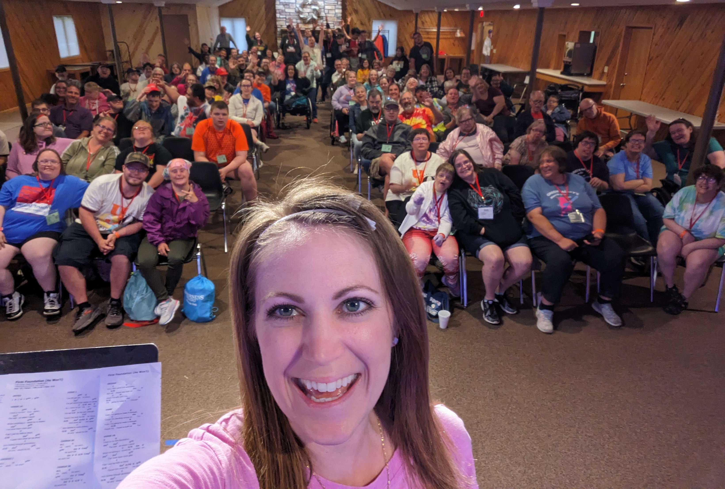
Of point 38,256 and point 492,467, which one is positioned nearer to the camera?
point 492,467

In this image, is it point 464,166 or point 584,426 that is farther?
point 464,166

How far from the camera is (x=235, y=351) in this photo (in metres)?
0.86

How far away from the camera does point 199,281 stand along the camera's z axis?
3.60 metres

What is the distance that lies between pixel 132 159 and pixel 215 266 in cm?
126

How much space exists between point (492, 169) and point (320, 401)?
3654 mm

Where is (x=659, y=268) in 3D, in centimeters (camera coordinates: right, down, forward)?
(254, 20, 409)

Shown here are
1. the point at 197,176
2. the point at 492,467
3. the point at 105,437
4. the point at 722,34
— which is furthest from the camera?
the point at 722,34

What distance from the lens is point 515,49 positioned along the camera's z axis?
1455 centimetres

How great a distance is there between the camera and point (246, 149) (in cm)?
529

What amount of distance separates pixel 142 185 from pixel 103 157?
1.10 metres

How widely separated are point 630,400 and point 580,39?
436 inches

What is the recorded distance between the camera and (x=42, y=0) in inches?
477

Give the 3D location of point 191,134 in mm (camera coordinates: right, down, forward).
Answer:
(-2112, -1362, 5918)

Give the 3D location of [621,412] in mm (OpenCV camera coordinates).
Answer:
(1522, 988, 2809)

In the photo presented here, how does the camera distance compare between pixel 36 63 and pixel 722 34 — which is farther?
pixel 36 63

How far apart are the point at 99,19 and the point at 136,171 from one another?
15185 mm

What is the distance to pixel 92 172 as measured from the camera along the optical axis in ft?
14.7

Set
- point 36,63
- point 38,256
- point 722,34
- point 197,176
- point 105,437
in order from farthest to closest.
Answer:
point 36,63 > point 722,34 > point 197,176 > point 38,256 > point 105,437

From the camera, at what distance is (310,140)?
9102 mm

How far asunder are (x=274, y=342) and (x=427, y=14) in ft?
65.7

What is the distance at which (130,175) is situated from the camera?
3.66m

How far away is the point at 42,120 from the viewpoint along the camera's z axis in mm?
4480
